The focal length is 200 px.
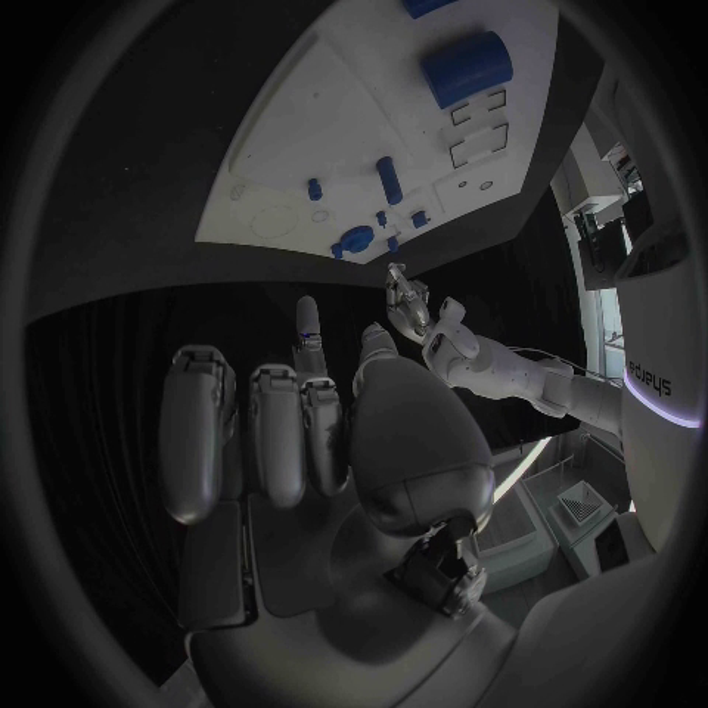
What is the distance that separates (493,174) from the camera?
19.6 centimetres

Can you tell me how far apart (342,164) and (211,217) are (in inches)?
5.78

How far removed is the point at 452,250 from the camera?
0.553 metres

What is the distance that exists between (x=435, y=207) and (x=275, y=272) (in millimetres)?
319

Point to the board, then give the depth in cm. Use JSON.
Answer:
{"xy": [317, 133], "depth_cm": 11.5}

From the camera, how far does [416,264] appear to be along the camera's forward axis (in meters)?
0.629

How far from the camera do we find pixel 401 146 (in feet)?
0.477

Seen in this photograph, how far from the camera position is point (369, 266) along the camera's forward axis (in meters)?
0.530

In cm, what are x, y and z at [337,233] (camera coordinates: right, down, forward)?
(-2.0, -15.8, 30.5)

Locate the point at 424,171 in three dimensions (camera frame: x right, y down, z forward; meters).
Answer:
(0.094, -0.181, 0.198)

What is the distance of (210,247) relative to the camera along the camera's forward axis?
0.719ft

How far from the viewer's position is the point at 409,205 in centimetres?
26.2

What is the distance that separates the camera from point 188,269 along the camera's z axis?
0.234m

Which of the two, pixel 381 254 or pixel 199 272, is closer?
pixel 199 272

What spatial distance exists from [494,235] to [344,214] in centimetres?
52.8

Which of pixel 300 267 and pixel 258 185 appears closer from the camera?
pixel 258 185

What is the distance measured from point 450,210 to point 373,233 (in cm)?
14.7

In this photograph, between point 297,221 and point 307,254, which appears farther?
point 307,254
